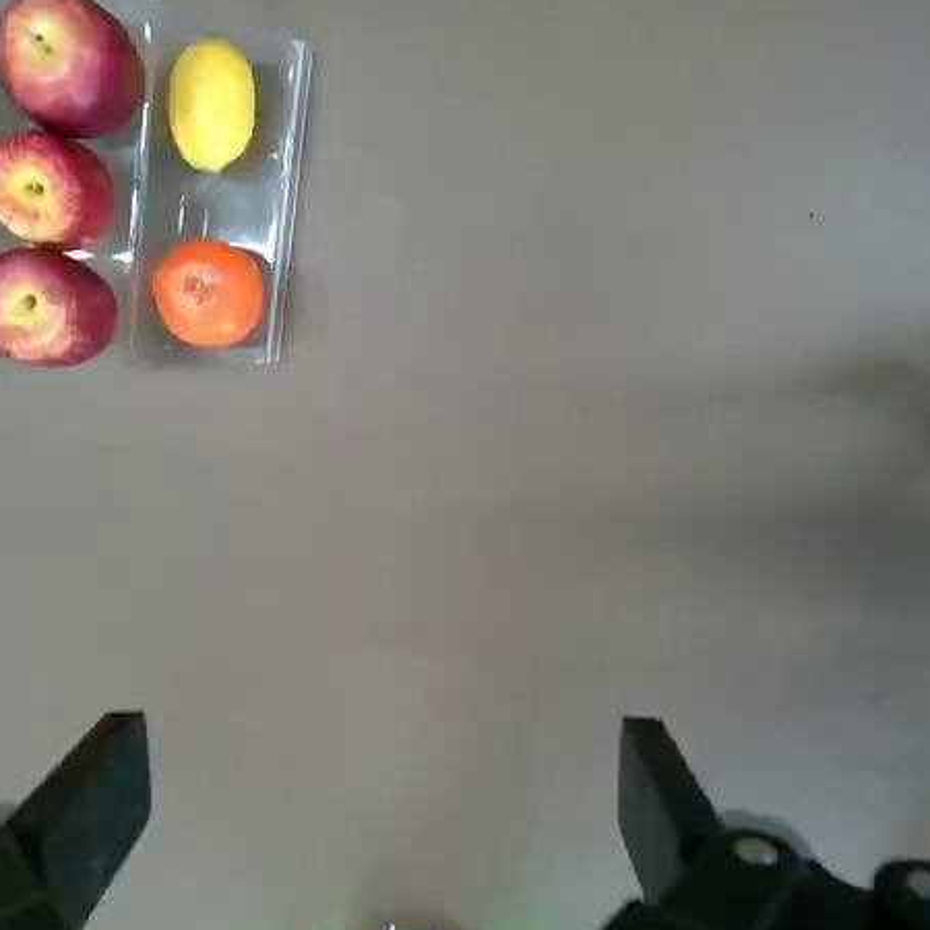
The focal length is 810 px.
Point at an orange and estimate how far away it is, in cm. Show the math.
Location: (209, 290)
Opposite edges: (153, 293), (265, 293)
Size in pixels = 265 - 153 = 112 px
Real size: about 7.6 cm
Distance from the camera = focal length * real size / size in pixels = 810 * 7.6 / 112 = 55.0 cm
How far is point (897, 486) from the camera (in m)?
0.629
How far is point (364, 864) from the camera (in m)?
0.713
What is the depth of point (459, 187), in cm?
60.0
